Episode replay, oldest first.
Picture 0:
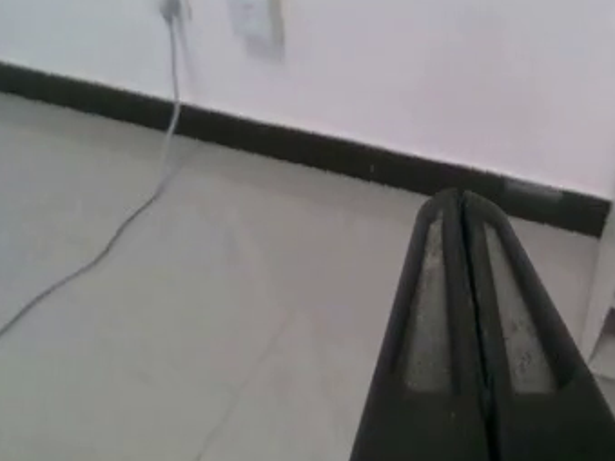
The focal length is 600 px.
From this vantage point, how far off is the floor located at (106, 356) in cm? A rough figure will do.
71 centimetres.
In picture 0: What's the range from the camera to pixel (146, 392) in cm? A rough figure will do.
67 centimetres.
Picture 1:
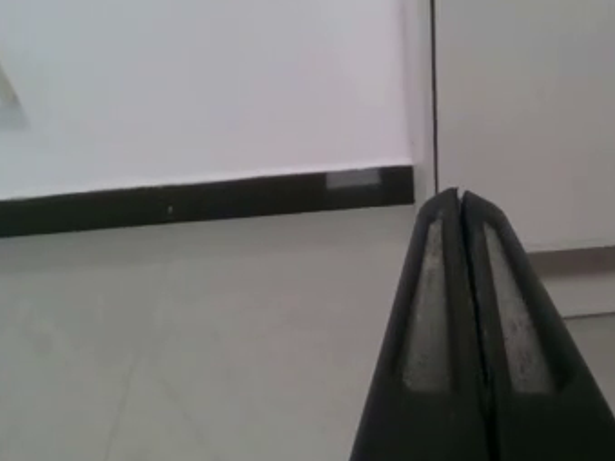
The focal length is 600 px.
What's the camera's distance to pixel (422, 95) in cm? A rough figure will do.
46 centimetres.
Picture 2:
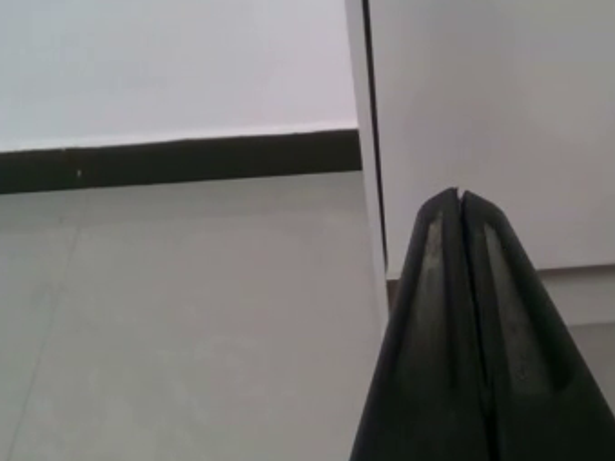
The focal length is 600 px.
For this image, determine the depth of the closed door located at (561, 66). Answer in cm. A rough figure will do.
31 centimetres.
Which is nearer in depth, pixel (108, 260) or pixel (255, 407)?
Pixel (255, 407).
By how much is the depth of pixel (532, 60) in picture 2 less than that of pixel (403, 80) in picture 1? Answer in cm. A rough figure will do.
38 centimetres.
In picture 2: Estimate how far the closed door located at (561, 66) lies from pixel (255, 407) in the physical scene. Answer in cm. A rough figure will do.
39 centimetres.
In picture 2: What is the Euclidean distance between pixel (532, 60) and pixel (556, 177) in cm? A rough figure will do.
10 centimetres.
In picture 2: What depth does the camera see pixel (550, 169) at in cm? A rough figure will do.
37 centimetres.
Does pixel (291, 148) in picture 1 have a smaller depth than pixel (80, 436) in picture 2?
No.
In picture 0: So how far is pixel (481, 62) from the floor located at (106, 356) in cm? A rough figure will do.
55 centimetres.
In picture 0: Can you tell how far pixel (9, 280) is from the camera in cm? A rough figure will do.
81 centimetres.
